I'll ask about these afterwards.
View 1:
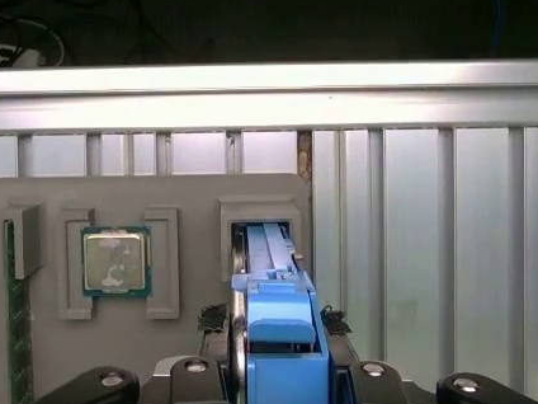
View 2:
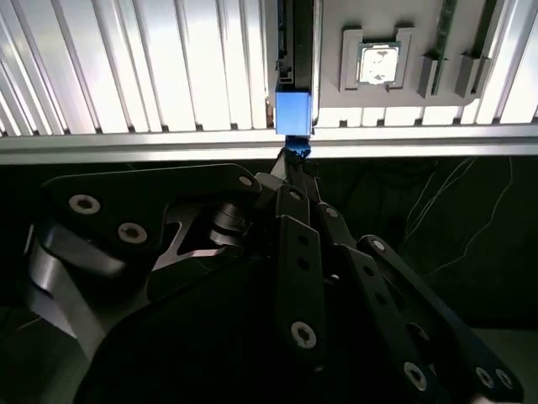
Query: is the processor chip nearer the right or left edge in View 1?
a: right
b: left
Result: b
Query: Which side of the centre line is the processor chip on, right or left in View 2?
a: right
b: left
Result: a
